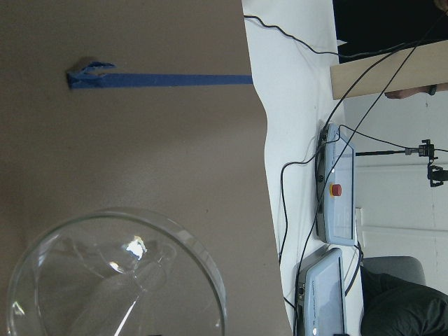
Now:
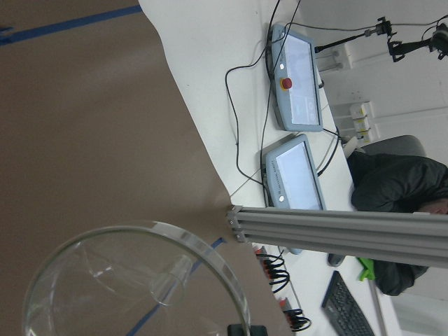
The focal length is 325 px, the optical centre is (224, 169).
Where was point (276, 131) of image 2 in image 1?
[314, 241]
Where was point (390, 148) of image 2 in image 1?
[393, 268]
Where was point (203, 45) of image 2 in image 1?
[269, 131]
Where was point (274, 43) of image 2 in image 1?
[329, 143]
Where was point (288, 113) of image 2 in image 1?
[331, 223]
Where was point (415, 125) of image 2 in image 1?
[403, 242]
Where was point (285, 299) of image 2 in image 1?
out of view
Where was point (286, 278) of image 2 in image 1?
out of view
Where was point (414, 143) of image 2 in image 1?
[416, 267]
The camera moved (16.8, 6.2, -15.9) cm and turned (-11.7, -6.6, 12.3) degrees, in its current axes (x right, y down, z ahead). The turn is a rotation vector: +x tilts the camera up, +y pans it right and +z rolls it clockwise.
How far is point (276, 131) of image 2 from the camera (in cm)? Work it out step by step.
In image 1: (314, 241)
Lens distortion: small
With the camera's turn undone = (314, 241) rotated by (11.7, 6.6, -12.3) degrees = (360, 150)
Parallax in x = 360 - 276 = 84 px
Pixels from centre = 360 - 224 = 136 px
Depth = (focal length * move right - pixels from centre * move ahead) / parallax = (325 * 16.8 - 136 * (-15.9)) / 84 = (5460 - (-2162.4)) / 84 = 7622.4 / 84 = 90.7 cm
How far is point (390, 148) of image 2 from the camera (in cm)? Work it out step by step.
In image 1: (393, 268)
Lens distortion: small
With the camera's turn undone = (393, 268) rotated by (11.7, 6.6, -12.3) degrees = (449, 160)
Parallax in x = 449 - 390 = 59 px
Pixels from centre = 449 - 224 = 225 px
Depth = (focal length * move right - pixels from centre * move ahead) / parallax = (325 * 16.8 - 225 * (-15.9)) / 59 = (5460 - (-3577.5)) / 59 = 9037.5 / 59 = 153.2 cm
